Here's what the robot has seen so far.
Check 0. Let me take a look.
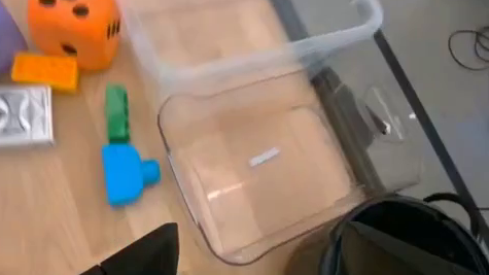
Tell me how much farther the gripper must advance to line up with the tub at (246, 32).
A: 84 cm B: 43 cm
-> B
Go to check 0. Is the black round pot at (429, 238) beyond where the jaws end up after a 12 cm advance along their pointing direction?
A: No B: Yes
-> B
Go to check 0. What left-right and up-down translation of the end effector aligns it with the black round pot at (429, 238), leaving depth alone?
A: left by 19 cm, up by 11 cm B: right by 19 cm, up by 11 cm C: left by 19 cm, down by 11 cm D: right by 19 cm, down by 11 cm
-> D
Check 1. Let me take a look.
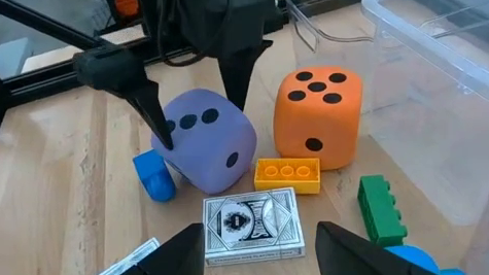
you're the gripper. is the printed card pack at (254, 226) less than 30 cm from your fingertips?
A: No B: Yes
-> B
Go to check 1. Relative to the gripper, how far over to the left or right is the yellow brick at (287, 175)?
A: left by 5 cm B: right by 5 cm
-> B
